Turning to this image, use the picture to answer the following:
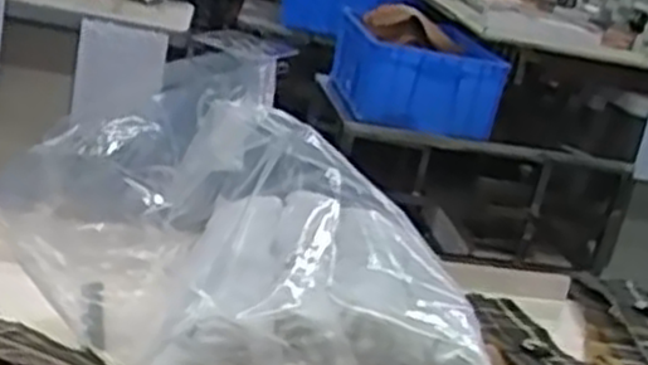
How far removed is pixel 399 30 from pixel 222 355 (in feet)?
6.433

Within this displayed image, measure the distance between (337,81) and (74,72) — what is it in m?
0.649

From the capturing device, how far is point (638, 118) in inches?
98.24

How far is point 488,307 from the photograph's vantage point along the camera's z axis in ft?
2.667

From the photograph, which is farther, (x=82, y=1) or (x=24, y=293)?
(x=82, y=1)

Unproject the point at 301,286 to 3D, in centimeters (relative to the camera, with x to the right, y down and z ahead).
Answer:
(-1.4, 6.6, 59.2)

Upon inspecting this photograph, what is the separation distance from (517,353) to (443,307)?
0.436 ft

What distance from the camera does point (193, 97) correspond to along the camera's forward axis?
686mm

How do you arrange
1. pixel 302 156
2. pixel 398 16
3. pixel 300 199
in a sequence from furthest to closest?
1. pixel 398 16
2. pixel 300 199
3. pixel 302 156

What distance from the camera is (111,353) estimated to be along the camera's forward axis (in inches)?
23.72

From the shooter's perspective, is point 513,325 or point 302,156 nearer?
point 302,156

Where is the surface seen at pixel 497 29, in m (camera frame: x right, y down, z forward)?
(0.450, -0.396, 2.432)

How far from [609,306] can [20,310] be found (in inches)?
19.78

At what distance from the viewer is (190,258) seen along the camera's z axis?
767 millimetres

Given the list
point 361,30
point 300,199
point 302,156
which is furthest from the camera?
point 361,30

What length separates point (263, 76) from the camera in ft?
1.928

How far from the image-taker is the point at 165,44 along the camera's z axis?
212.6 cm

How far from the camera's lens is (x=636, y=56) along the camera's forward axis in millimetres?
2465

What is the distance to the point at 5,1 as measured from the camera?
2097mm

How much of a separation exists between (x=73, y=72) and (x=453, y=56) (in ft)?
2.926

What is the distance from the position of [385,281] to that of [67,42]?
5.760 ft

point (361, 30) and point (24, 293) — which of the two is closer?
point (24, 293)

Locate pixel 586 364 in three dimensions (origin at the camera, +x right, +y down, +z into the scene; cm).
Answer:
(20.7, 14.3, 73.3)
